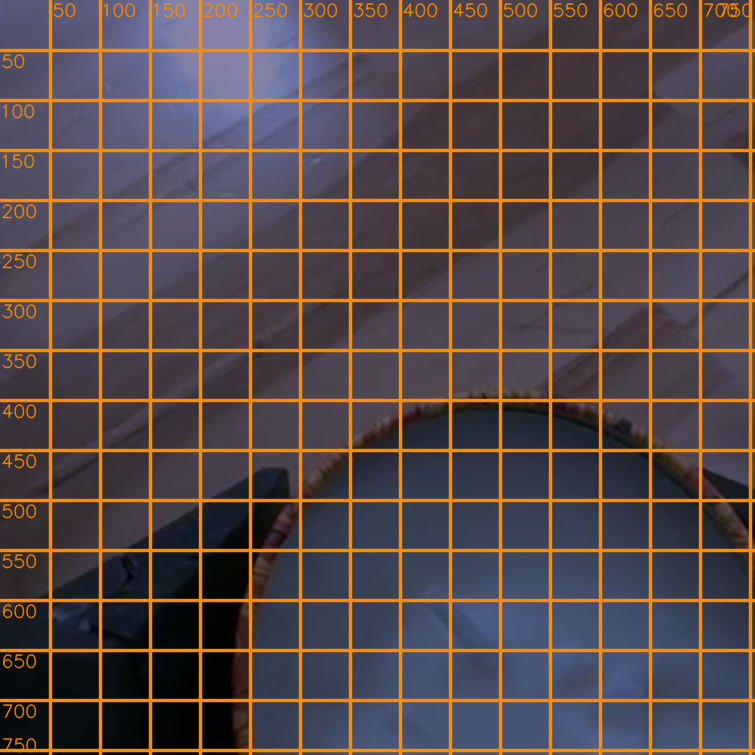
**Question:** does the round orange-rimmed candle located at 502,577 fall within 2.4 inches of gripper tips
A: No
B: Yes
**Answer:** B

